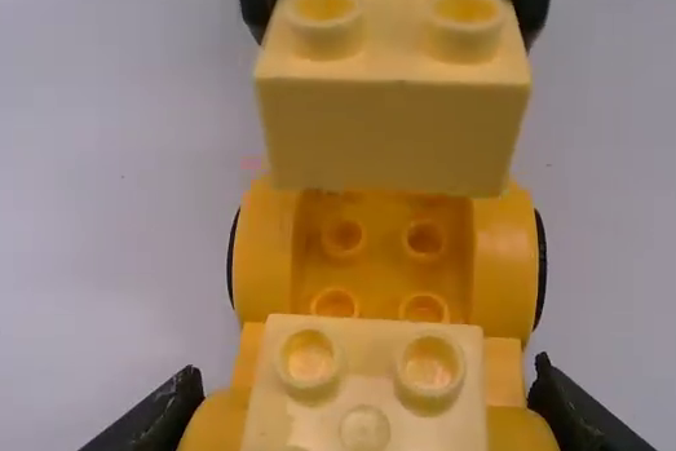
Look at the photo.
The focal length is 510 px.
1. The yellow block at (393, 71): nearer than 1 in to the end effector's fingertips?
No
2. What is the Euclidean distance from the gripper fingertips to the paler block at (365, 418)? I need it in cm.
3.1
